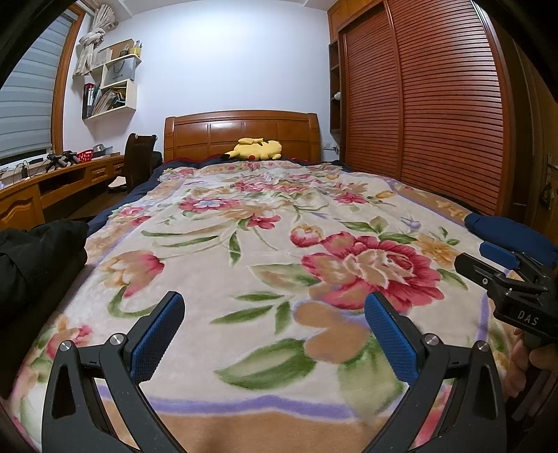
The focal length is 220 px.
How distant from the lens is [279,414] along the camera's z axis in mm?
129

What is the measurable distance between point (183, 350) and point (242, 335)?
67 mm

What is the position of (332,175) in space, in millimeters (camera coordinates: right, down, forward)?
(341, -345, 1184)

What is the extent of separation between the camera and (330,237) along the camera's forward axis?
45.4 cm

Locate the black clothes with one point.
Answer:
(31, 254)

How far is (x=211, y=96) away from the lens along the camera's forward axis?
1.545 m

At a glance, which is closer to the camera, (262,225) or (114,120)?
(262,225)

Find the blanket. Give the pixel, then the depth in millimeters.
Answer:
(244,250), 399 millimeters

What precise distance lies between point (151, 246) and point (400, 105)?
1315 millimetres

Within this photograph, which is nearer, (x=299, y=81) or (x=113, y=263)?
(x=113, y=263)

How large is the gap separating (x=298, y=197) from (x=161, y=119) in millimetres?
1594

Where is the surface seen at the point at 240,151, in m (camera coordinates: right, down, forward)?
(-0.254, -0.638, 1.554)

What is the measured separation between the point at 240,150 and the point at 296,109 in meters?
0.698

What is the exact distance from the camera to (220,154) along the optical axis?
1.581m

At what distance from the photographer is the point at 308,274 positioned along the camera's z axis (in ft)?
1.085

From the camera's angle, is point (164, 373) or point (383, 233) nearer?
point (164, 373)

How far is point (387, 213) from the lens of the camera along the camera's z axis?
58.4 centimetres

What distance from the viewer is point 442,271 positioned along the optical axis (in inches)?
12.09

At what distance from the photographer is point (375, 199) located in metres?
0.717
